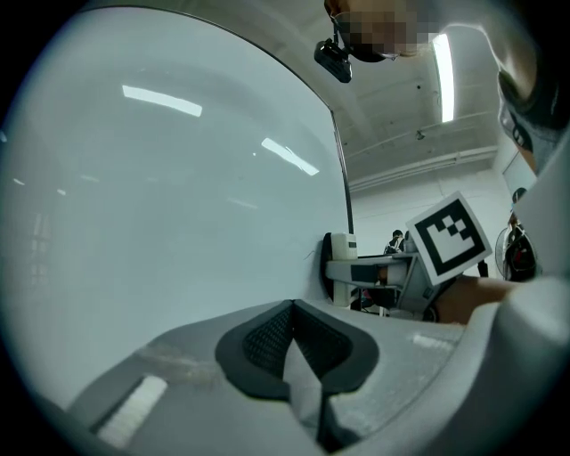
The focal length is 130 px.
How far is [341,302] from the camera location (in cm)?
18.4
